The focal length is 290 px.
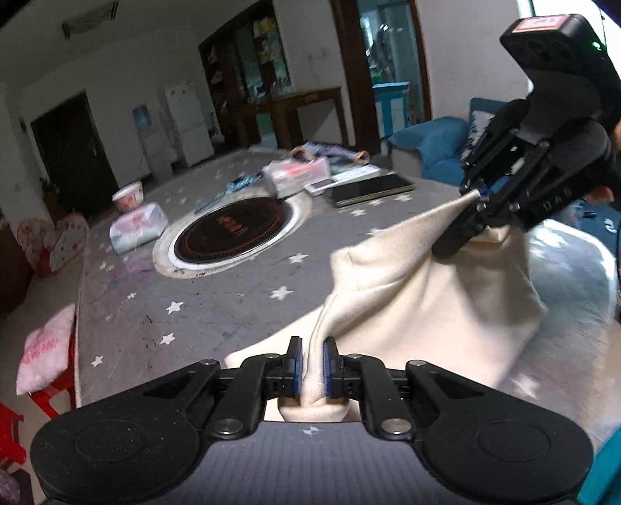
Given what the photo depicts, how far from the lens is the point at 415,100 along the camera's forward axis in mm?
3089

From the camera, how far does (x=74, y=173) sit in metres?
3.014

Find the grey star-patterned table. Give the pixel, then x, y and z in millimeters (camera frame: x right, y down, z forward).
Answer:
[217,307], at (-114, 41, 337)

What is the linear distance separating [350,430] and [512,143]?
21.5 cm

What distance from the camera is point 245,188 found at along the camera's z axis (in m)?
0.659

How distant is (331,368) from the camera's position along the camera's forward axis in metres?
0.106

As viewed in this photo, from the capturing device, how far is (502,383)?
7.50 inches

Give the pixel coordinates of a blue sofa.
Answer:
(435, 148)

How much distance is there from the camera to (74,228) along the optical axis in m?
2.312

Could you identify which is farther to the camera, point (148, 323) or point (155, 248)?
point (155, 248)

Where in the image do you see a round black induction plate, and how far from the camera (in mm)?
(233, 229), 505 mm

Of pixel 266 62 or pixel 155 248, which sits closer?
pixel 155 248

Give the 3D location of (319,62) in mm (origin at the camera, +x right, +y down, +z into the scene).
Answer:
(71, -2048, 2256)

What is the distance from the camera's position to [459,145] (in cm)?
142.7

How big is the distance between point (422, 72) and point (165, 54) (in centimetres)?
404.2

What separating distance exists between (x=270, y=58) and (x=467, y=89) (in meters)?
2.503

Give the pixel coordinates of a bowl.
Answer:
(129,196)

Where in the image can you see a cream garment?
[423, 303]

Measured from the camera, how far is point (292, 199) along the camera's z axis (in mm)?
553

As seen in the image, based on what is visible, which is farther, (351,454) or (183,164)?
(183,164)

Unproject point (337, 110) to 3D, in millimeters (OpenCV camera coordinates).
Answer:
(247, -1572, 2473)

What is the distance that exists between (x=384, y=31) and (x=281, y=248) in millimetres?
4139
